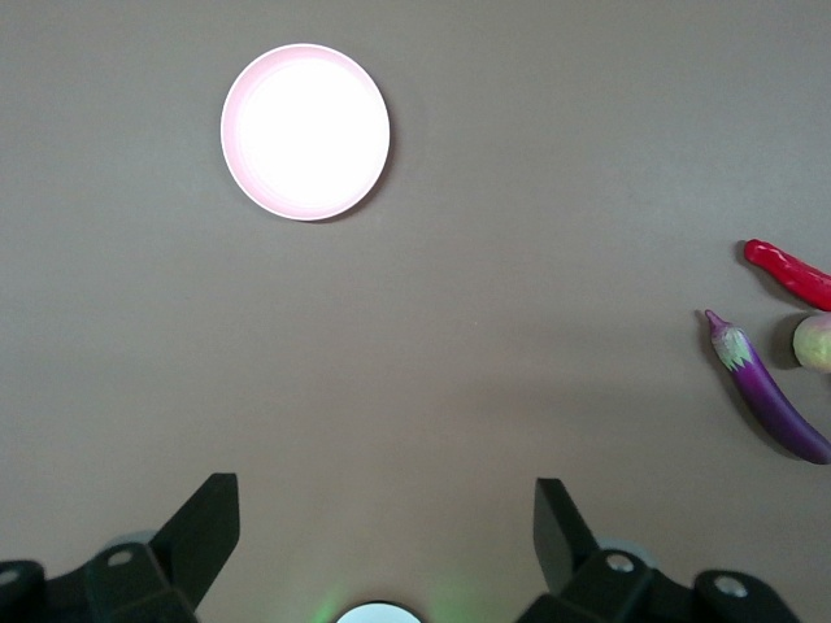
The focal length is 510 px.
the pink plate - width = 20 cm.
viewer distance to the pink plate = 60 cm.
